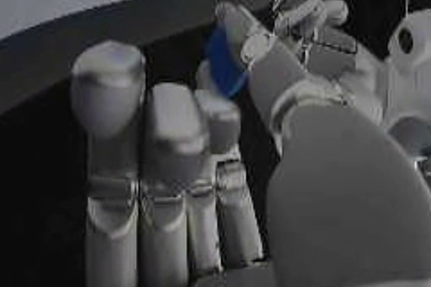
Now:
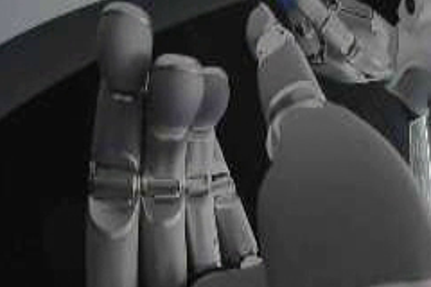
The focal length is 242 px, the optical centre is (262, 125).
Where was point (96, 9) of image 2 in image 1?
[37, 34]
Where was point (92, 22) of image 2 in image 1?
[36, 47]
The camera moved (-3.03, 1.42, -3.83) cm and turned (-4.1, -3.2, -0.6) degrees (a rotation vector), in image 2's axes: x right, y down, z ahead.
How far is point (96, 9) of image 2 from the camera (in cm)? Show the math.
In image 1: (37, 34)
Lens distortion: too large to triangulate
Depth by eye ≈ 21.7 cm
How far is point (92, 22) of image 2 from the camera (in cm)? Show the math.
In image 1: (36, 47)
Lens distortion: too large to triangulate
Depth by eye ≈ 22.9 cm
